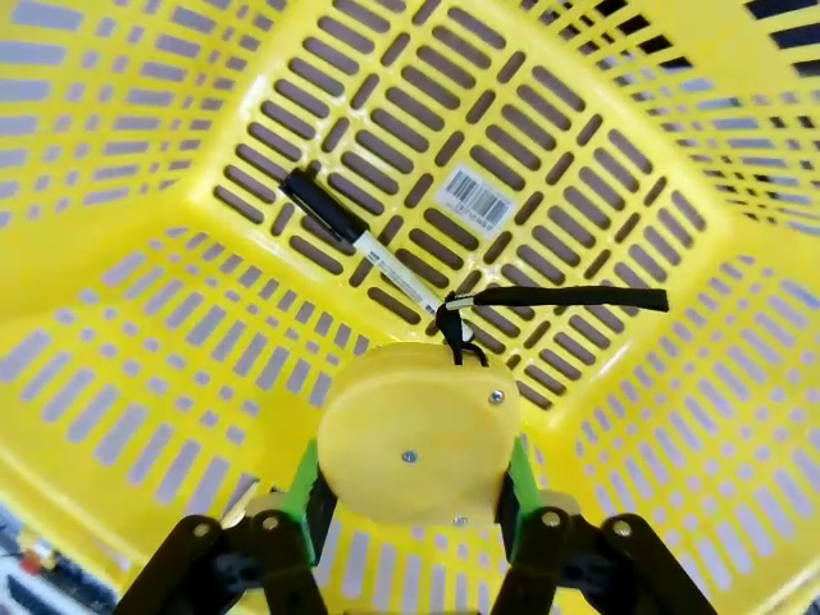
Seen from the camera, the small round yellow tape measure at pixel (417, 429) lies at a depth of 4.5 in.
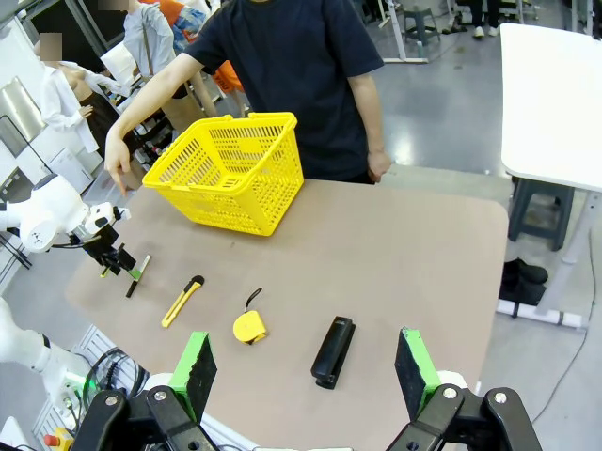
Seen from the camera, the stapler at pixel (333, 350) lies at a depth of 20.4 in.
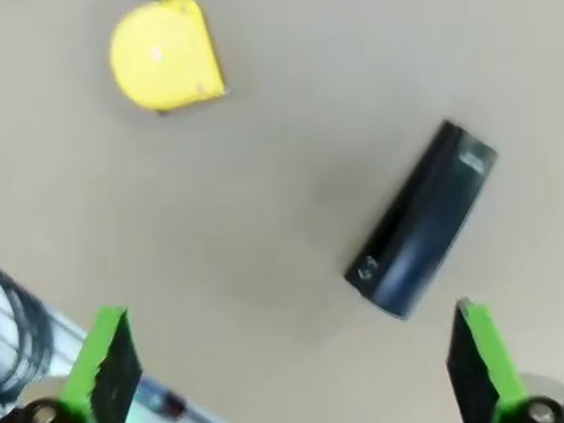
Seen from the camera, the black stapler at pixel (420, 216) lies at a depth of 12.7 in.
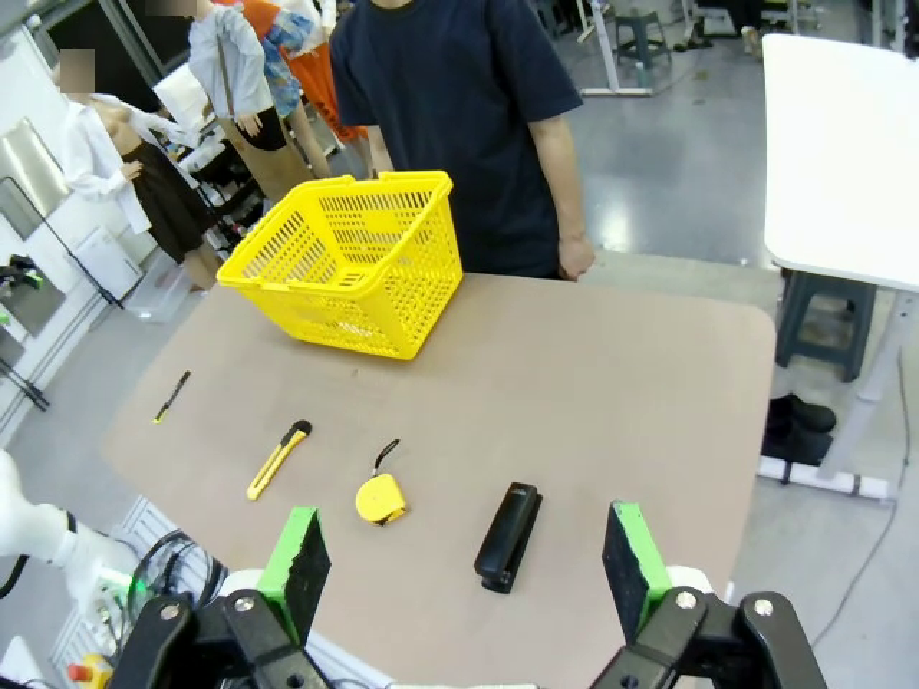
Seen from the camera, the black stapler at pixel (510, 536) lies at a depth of 20.4 in.
